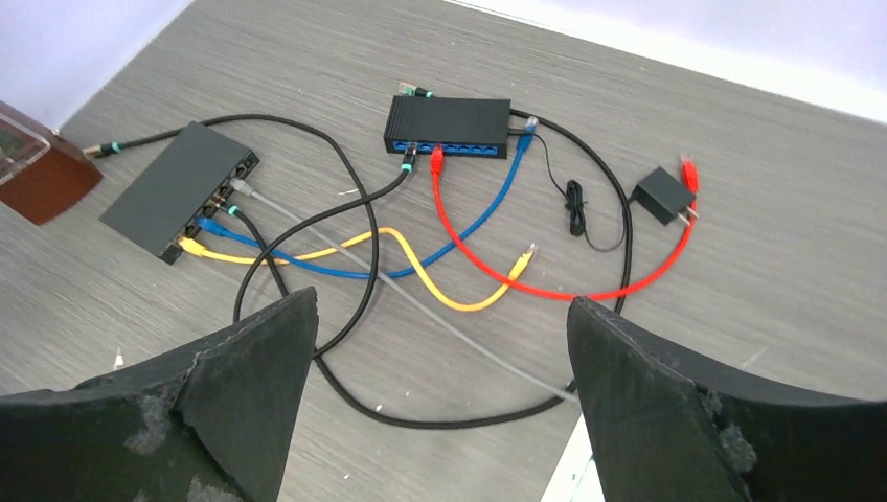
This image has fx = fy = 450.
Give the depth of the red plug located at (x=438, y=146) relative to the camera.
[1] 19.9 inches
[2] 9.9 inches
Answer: 1
